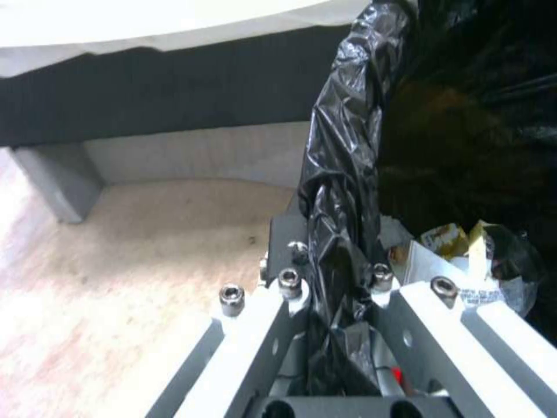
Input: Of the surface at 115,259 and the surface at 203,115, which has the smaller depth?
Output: surface at 203,115
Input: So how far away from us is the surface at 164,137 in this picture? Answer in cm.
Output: 69.2
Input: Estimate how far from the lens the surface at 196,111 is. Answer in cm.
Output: 50.7
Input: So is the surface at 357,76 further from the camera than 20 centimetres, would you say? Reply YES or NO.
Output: NO
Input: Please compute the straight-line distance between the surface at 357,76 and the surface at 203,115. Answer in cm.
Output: 44.3
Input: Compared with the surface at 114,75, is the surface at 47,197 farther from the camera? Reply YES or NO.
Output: YES
